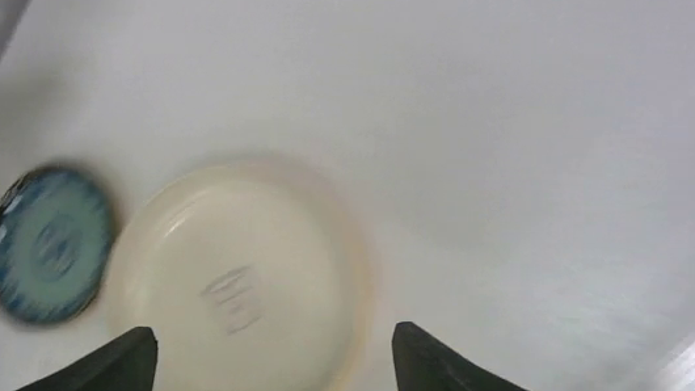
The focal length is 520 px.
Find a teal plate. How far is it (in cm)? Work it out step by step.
Pixel: (51, 230)
Edge pixels: (24, 322), (72, 168)
Size in the image = sqrt((72 - 24)^2 + (322 - 168)^2) = 161 px
Real size ≈ 14.1 cm
Distance from the camera = focal length * real size / size in the image = 520 * 14.1 / 161 = 45.5 cm
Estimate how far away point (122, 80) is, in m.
0.47
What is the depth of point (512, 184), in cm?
33.5
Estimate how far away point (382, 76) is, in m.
0.38
